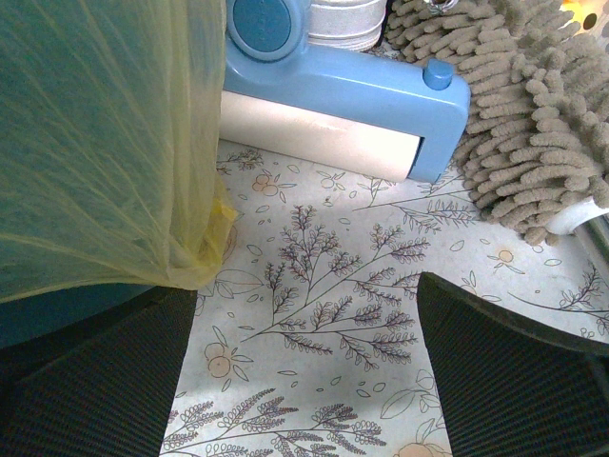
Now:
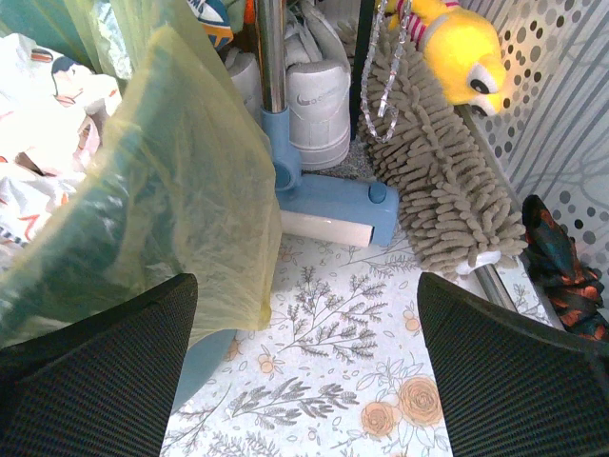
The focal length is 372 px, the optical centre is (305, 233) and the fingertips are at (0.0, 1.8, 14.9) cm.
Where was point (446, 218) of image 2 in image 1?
[551, 128]
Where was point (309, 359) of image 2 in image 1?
[298, 357]
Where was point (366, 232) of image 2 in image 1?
[407, 151]
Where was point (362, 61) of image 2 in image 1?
out of view
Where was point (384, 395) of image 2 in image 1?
[432, 431]
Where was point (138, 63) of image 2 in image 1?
out of view
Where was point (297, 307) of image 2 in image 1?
[281, 267]
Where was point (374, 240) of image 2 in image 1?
[418, 167]
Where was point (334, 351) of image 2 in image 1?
[342, 346]
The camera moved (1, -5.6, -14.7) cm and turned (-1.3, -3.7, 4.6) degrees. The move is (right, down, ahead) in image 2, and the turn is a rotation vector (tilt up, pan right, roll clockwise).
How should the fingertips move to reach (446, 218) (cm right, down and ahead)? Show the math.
Match in image 1: (551, 128)
Lens distortion: small
Without the rotation = (551, 128) rotated by (1.3, 3.7, -4.6) degrees = (579, 92)
Parallax in x = 579 - 446 = 133 px
Pixels from centre = 579 - 305 = 274 px
Depth = (focal length * move right - pixels from centre * move ahead) / parallax = (372 * 1 - 274 * (-14.7)) / 133 = (372 - (-4027.8)) / 133 = 4399.8 / 133 = 33.1 cm
Right of the camera = (x - centre x) * depth / focal length = (446 - 305) * 33.1 / 372 = 12.5 cm
Down from the camera = (y - centre y) * depth / focal length = (218 - 233) * 33.1 / 372 = -1.3 cm
From the fingertips = (right, down, depth) - fingertips = (12.5, -1.3, 33.1) - (0.0, 1.8, 14.9) = (12.5, -3.1, 18.2) cm
Is that point where the fingertips would close? no
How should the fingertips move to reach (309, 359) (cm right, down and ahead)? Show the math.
Match in image 1: (298, 357)
Lens distortion: small
Without the rotation = (298, 357) rotated by (1.3, 3.7, -4.6) degrees = (332, 347)
Parallax in x = 332 - 309 = 23 px
Pixels from centre = 332 - 305 = 27 px
Depth = (focal length * move right - pixels from centre * move ahead) / parallax = (372 * 1 - 27 * (-14.7)) / 23 = (372 - (-396.9)) / 23 = 768.9 / 23 = 33.4 cm
Right of the camera = (x - centre x) * depth / focal length = (309 - 305) * 33.4 / 372 = 0.4 cm
Down from the camera = (y - centre y) * depth / focal length = (359 - 233) * 33.4 / 372 = 11.3 cm
From the fingertips = (right, down, depth) - fingertips = (0.4, 11.3, 33.4) - (0.0, 1.8, 14.9) = (0.4, 9.5, 18.5) cm
Is that point where the fingertips would close? no
